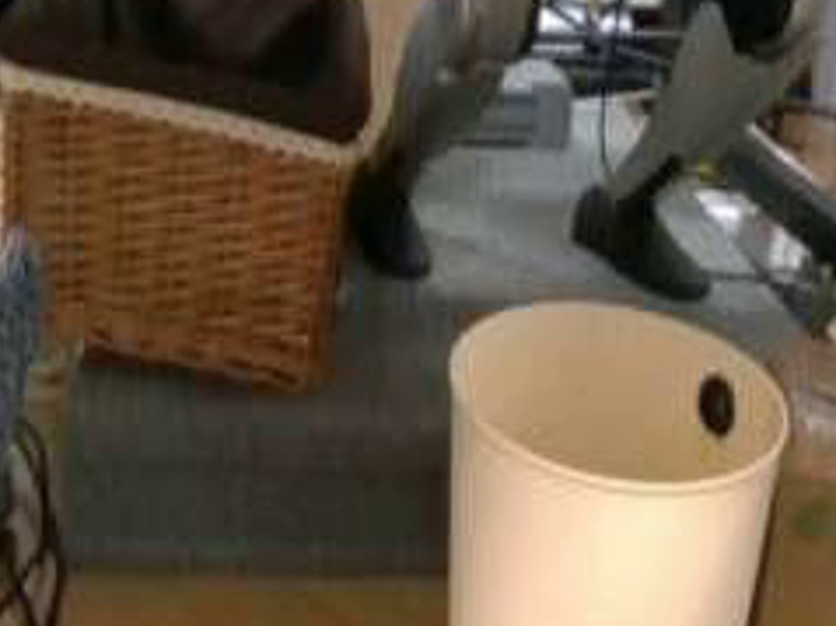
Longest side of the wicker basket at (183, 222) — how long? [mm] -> 291
